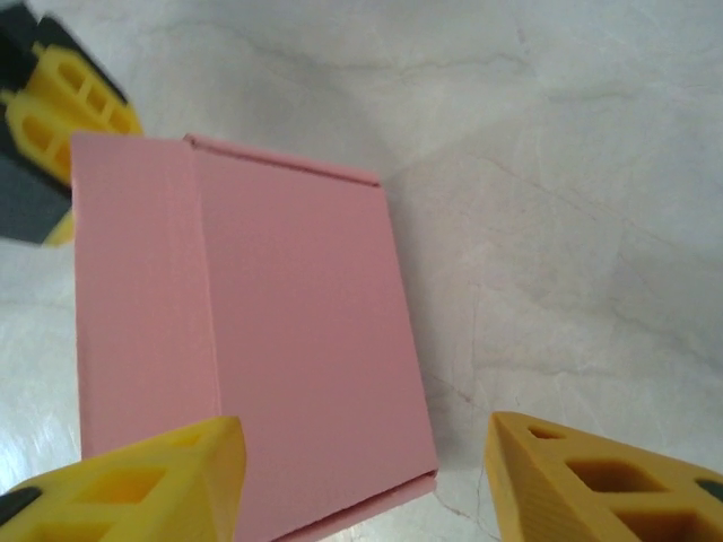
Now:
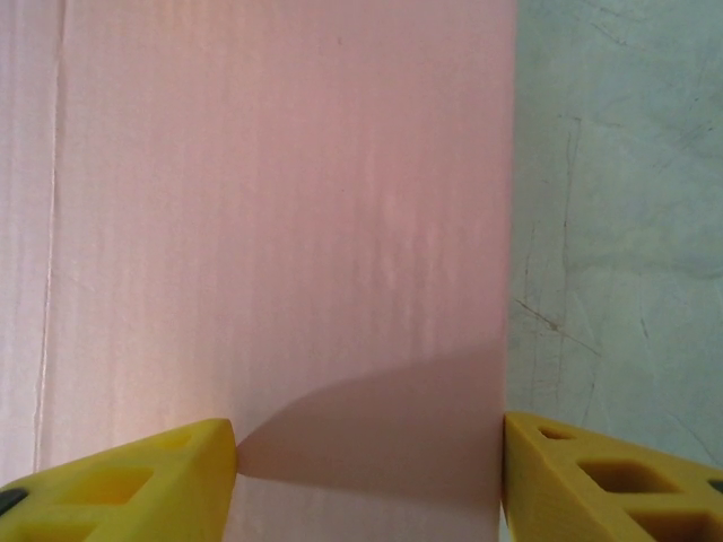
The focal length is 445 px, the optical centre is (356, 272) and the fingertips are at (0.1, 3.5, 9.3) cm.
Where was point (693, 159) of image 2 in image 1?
[540, 308]
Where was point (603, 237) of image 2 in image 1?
[494, 350]
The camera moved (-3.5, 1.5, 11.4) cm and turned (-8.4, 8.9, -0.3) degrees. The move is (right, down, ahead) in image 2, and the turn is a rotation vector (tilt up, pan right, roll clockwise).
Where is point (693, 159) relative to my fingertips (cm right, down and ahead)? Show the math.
Same point in image 1: (540, 308)
Lens distortion: small
With the camera's turn undone = (540, 308) rotated by (8.4, -8.9, 0.3) degrees = (463, 243)
Shift in x = 463 − 693 = -230 px
Pixels from centre = 463 − 356 = 107 px
Depth = (focal length × move right − pixels from centre × move ahead) ÷ shift = (445 × (-3.5) − 107 × 11.4) ÷ (-230) = (-1557.5 − 1219.8) ÷ (-230) = -2777.3 ÷ (-230) = 12.1 cm
Right of the camera = (x − centre x) × depth ÷ focal length = (693 − 356) × 12.1 ÷ 445 = 9.2 cm
Down from the camera = (y − centre y) × depth ÷ focal length = (159 − 272) × 12.1 ÷ 445 = -3.1 cm
From the fingertips = (right, down, depth) − fingertips = (9.2, -3.1, 12.1) − (0.1, 3.5, 9.3) = (9.1, -6.6, 2.8) cm
Between the fingers? no
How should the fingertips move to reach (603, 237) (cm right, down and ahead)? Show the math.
Same point in image 1: (494, 350)
Lens distortion: small
With the camera's turn undone = (494, 350) rotated by (8.4, -8.9, 0.3) degrees = (419, 283)
Shift in x = 419 − 603 = -184 px
Pixels from centre = 419 − 356 = 63 px
Depth = (focal length × move right − pixels from centre × move ahead) ÷ shift = (445 × (-3.5) − 63 × 11.4) ÷ (-184) = (-1557.5 − 718.2) ÷ (-184) = -2275.7 ÷ (-184) = 12.4 cm
Right of the camera = (x − centre x) × depth ÷ focal length = (603 − 356) × 12.4 ÷ 445 = 6.9 cm
Down from the camera = (y − centre y) × depth ÷ focal length = (237 − 272) × 12.4 ÷ 445 = -1.0 cm
From the fingertips = (right, down, depth) − fingertips = (6.9, -1.0, 12.4) − (0.1, 3.5, 9.3) = (6.8, -4.5, 3.1) cm
Between the fingers? no
